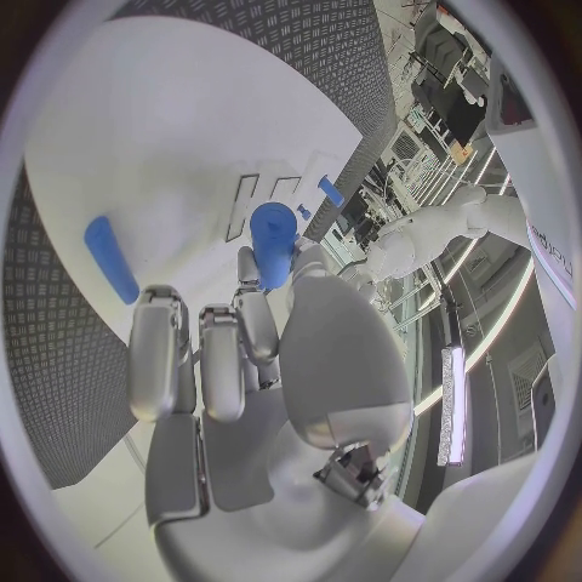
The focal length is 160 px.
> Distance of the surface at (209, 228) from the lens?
About 0.122 m.
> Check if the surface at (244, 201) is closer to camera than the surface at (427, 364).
Yes.
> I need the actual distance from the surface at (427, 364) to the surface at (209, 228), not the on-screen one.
About 2.664 m.
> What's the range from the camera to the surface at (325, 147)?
About 0.174 m.
